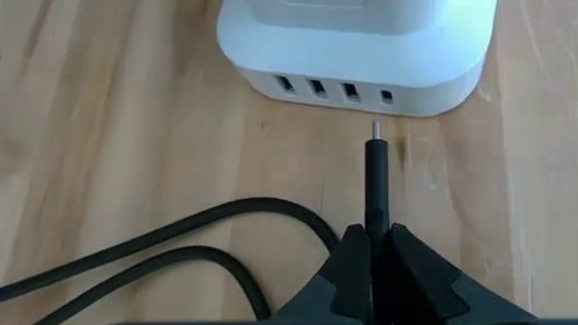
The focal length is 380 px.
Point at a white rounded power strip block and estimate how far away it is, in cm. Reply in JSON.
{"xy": [355, 32], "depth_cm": 10.3}
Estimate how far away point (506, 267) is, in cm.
10.5
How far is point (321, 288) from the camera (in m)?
0.068
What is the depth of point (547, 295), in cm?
10.1
